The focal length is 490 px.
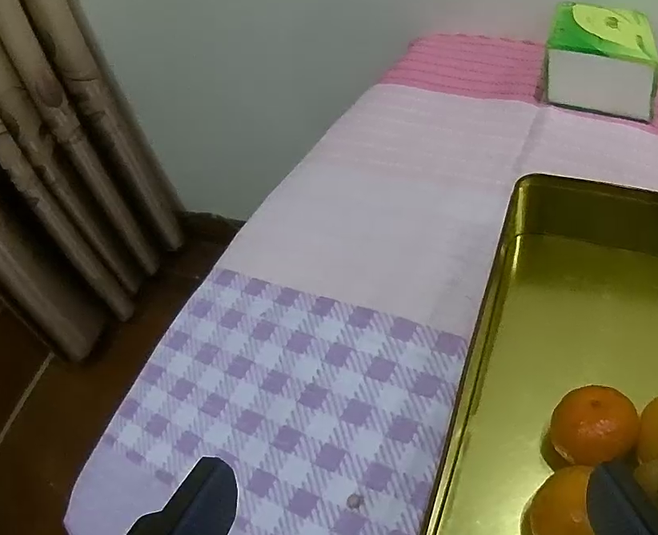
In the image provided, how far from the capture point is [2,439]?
96.9cm

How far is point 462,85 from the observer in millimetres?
428

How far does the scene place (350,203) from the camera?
34.4 cm

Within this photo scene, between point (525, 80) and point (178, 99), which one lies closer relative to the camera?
point (525, 80)

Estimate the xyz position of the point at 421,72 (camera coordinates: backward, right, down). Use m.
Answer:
(-0.460, 0.085, -0.197)

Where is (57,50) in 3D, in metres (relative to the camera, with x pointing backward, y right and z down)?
(-0.767, -0.526, -0.417)

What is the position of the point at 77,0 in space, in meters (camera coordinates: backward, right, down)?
(-0.752, -0.496, -0.515)

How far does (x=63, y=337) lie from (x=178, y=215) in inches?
15.39

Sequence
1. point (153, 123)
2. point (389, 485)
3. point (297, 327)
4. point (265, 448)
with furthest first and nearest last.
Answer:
point (153, 123), point (297, 327), point (265, 448), point (389, 485)

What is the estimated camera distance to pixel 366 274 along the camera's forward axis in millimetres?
295

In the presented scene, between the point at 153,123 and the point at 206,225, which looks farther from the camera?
the point at 206,225

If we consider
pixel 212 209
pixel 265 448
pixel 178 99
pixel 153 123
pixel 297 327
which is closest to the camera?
pixel 265 448

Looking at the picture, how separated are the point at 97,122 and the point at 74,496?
0.831 meters

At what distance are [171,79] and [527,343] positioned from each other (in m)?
0.796

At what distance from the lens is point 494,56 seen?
459 millimetres

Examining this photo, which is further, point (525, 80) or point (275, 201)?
point (525, 80)

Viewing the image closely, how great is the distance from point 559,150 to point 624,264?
0.399ft

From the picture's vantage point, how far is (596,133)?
1.127 feet

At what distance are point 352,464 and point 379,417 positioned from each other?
2.7cm

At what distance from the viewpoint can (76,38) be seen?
779 mm

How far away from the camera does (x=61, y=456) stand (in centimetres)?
90.1

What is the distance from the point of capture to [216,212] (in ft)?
3.557

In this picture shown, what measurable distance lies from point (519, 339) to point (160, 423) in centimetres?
20.4
